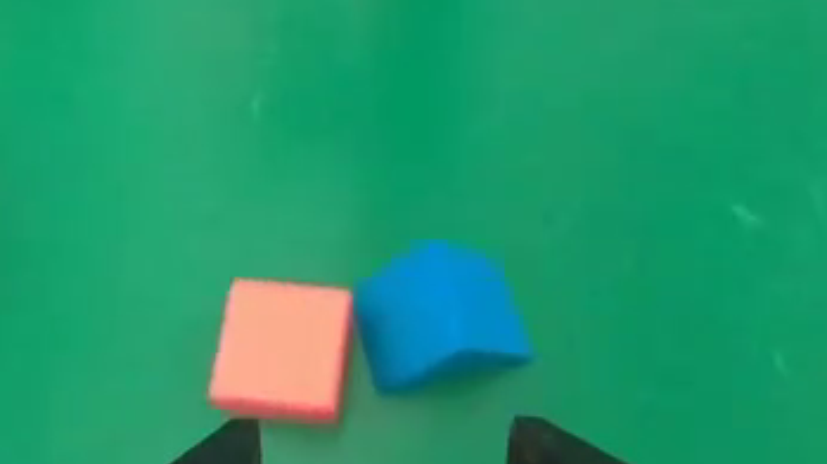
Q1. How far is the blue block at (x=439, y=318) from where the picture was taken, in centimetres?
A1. About 17.8 cm

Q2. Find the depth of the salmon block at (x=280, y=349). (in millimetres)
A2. About 181 mm

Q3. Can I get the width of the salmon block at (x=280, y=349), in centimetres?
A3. About 3.1 cm

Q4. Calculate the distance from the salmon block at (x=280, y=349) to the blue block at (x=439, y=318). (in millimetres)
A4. About 38 mm

